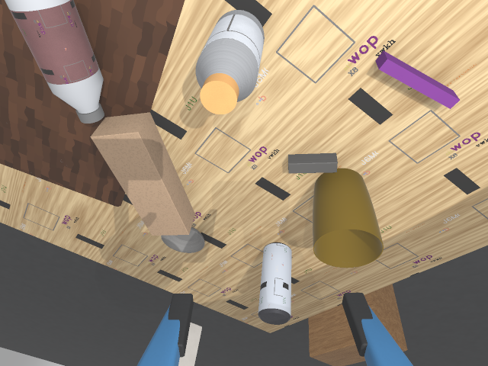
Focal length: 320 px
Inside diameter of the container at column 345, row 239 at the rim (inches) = 3.2
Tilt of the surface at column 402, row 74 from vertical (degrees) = 90
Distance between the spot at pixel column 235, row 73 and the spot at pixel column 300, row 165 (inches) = 8.0
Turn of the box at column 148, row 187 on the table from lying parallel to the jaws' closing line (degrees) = 79
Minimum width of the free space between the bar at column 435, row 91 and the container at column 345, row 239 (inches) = 5.3
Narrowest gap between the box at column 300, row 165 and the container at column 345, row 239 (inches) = 0.3
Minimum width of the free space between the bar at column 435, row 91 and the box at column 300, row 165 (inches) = 4.9
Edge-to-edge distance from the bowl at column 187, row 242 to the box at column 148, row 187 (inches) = 0.3
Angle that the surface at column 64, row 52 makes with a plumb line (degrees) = 52
